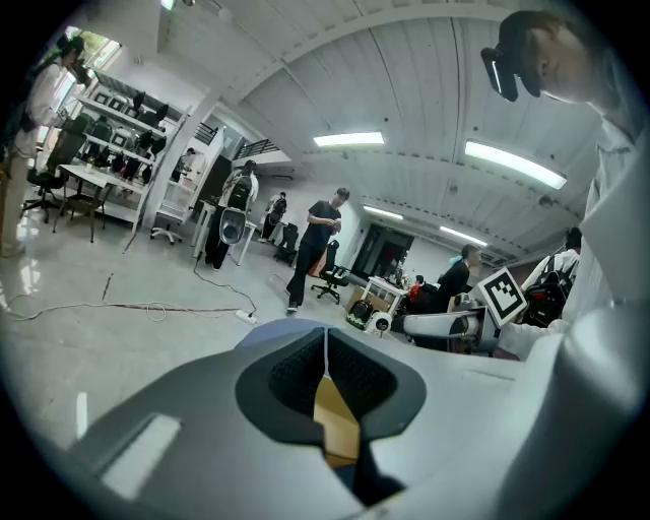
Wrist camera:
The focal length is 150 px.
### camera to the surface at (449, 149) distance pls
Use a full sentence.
The surface at (449, 149) sits 1529 mm from the camera.

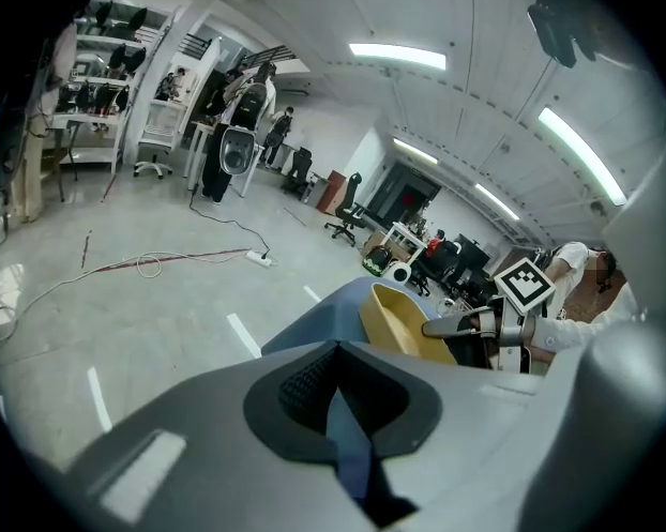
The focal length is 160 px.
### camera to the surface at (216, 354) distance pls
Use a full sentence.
The surface at (216, 354) sits 573 mm from the camera.

